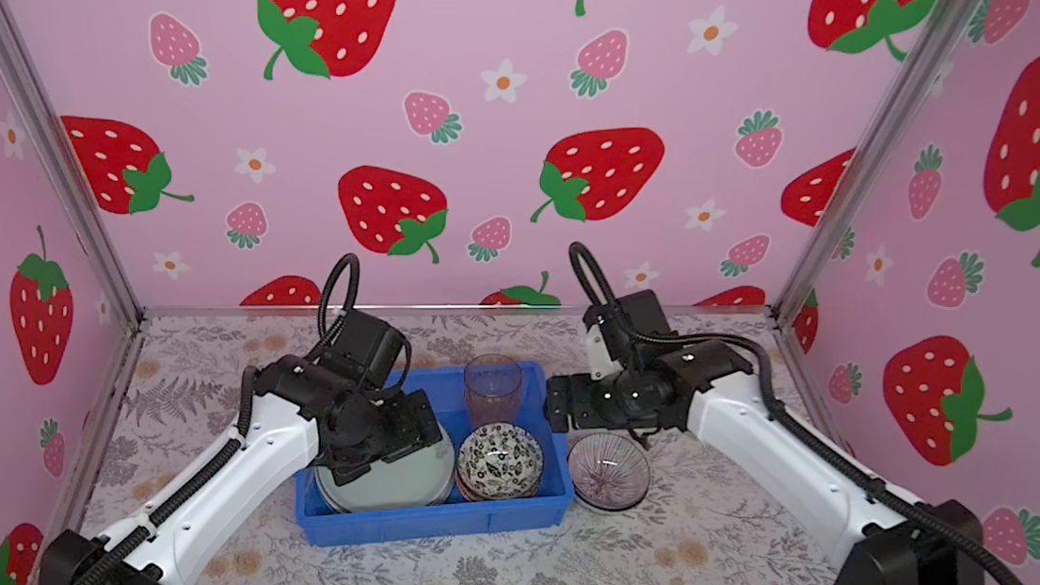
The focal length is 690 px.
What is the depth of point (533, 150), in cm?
104.2
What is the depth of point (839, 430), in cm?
113.7
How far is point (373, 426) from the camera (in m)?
0.702
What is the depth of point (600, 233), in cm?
115.3
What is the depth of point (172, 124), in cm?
99.7
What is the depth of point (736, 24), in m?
0.904
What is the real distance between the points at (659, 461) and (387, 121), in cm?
64.9
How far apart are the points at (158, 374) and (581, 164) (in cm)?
76.6
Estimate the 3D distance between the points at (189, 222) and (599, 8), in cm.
68.9
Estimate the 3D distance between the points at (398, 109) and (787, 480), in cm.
72.4
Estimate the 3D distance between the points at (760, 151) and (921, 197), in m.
0.222
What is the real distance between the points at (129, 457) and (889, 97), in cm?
121.6
